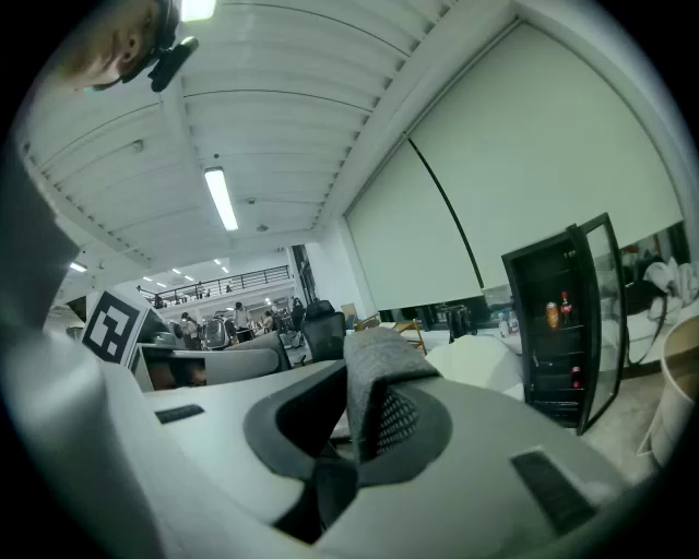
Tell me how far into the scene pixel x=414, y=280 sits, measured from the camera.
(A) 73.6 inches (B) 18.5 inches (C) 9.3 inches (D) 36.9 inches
(A)
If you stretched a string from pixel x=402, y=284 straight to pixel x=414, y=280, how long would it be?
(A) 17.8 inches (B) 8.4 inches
(B)
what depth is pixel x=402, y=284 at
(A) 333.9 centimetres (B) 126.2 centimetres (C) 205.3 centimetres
(C)
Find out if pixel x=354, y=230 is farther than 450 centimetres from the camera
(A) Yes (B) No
(B)
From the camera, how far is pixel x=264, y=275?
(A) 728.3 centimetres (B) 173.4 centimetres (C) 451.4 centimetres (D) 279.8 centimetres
(C)
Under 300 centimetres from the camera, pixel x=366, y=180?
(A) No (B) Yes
(B)
